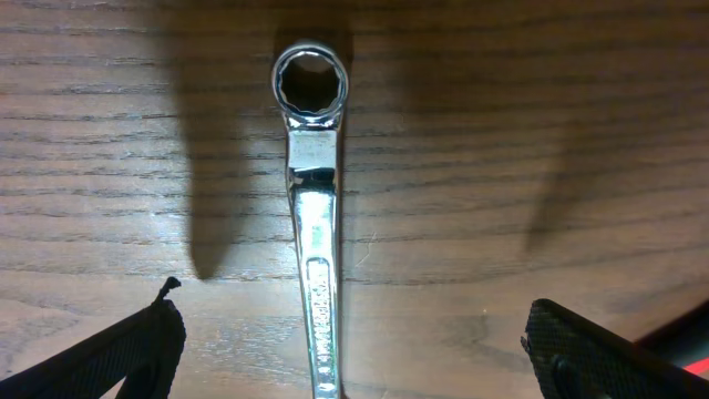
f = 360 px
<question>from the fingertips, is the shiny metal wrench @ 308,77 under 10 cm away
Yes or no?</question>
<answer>Yes.</answer>
